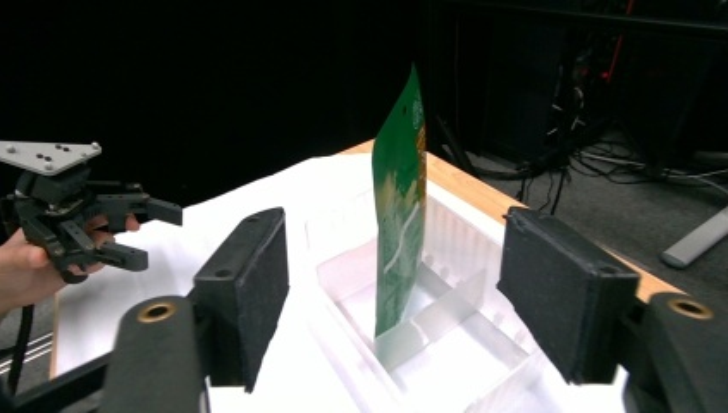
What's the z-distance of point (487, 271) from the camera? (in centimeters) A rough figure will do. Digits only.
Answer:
35
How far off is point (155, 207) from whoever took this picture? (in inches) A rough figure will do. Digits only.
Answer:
16
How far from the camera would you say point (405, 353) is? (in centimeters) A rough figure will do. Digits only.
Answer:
33
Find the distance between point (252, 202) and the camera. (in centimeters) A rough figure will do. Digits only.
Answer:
58
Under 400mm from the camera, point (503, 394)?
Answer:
yes
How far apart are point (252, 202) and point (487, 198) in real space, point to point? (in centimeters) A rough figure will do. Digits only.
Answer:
36
